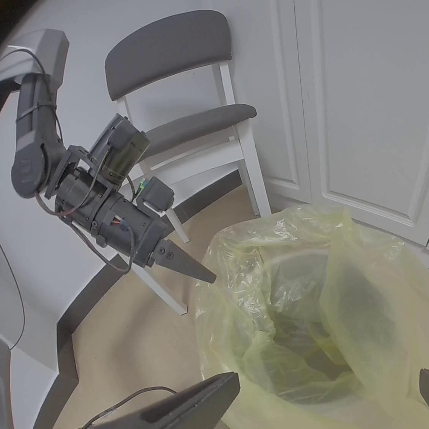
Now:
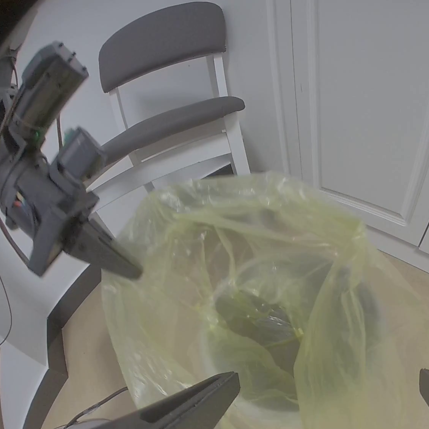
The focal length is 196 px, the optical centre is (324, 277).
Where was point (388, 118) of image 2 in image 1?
[393, 122]
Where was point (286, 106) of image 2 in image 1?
[293, 112]
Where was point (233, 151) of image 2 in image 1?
[245, 157]
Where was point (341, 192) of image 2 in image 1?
[349, 195]
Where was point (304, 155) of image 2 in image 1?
[311, 159]
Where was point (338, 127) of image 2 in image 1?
[344, 132]
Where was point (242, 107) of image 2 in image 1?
[254, 114]
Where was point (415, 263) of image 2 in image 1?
[423, 263]
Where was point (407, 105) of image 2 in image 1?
[411, 109]
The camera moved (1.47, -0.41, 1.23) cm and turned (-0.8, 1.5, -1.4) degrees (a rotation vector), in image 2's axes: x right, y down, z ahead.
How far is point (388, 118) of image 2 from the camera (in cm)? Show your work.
Same point in image 1: (393, 122)
Lens distortion: too large to triangulate
Estimated depth ≈ 32.8 cm
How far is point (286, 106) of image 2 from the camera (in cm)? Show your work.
Same point in image 1: (293, 112)
Lens distortion: too large to triangulate
Estimated depth ≈ 41.9 cm
